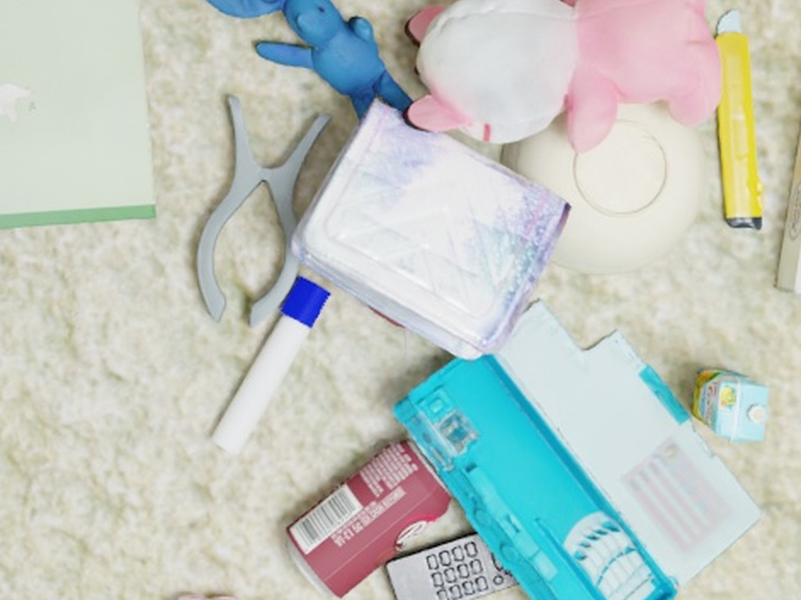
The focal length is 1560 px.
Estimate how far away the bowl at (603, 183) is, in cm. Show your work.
Edge pixels: (502, 160), (705, 160)
Actual size ≈ 14.4 cm
Size in the image = 705 - 502 = 203 px
Distance from the camera = focal length × actual size / size in the image = 1560 × 14.4 / 203 = 110.7 cm
